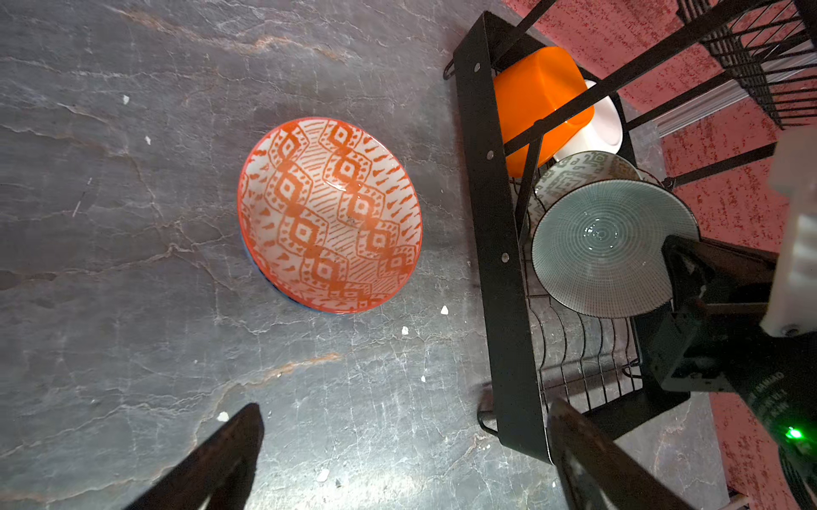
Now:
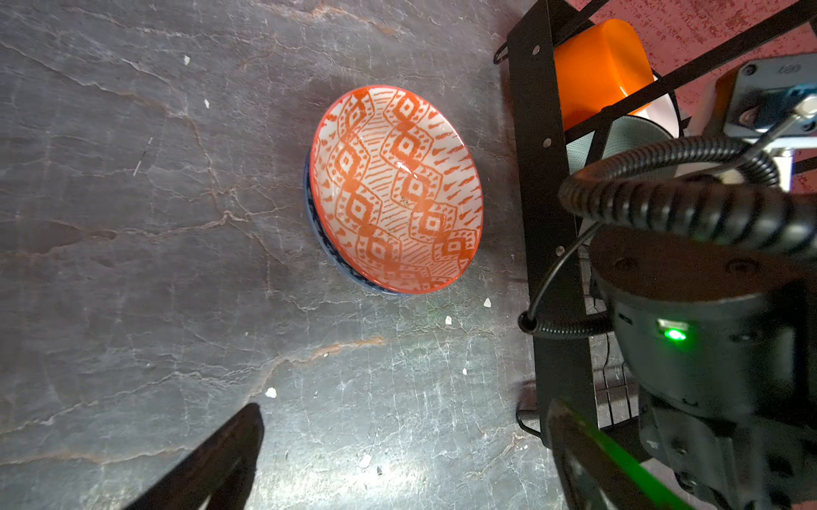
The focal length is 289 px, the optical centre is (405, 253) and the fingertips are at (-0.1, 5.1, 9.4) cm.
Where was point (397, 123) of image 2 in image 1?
[335, 149]
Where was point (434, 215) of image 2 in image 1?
[380, 232]
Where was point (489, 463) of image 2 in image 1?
[452, 465]
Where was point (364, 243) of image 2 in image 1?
[309, 265]
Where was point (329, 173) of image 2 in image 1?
[268, 201]
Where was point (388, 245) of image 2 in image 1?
[335, 265]
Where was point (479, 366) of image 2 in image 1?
[438, 372]
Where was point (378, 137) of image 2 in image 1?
[318, 162]
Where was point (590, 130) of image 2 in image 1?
[526, 142]
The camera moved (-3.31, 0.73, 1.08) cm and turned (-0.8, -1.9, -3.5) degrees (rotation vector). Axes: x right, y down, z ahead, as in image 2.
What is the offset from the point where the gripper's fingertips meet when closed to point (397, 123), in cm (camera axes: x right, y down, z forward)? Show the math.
In image 1: (335, 149)
Lens distortion: small
Corrected for the turn = (335, 149) rotated by (0.8, 1.9, 3.5) degrees = (351, 141)
Parallax in x = 351 - 397 = -46 px
Pixels from centre = 351 - 405 = -54 px
Depth = (focal length * move right - pixels from centre * move ahead) / parallax = (289 * (-3.31) - (-54) * 1.08) / (-46) = (-956.59 - (-58.32)) / (-46) = -898.27 / (-46) = 19.5 cm
Right of the camera ≈ -0.5 cm
Down from the camera ≈ -8.2 cm
From the fingertips = (right, down, depth) - fingertips = (-0.5, -8.2, 19.5) - (-0.1, 5.1, 9.4) = (-0.4, -13.3, 10.1) cm
Between the fingers? no
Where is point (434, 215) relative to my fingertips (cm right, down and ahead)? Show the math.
In image 1: (380, 232)
Lens distortion: small
Corrected for the turn = (380, 232) rotated by (0.8, 1.9, 3.5) degrees = (391, 227)
Parallax in x = 391 - 434 = -43 px
Pixels from centre = 391 - 405 = -14 px
Depth = (focal length * move right - pixels from centre * move ahead) / parallax = (289 * (-3.31) - (-14) * 1.08) / (-43) = (-956.59 - (-15.12)) / (-43) = -941.47 / (-43) = 21.9 cm
Right of the camera ≈ 2.2 cm
Down from the camera ≈ -2.7 cm
From the fingertips = (right, down, depth) - fingertips = (2.2, -2.7, 21.9) - (-0.1, 5.1, 9.4) = (2.3, -7.8, 12.5) cm
Between the fingers? no
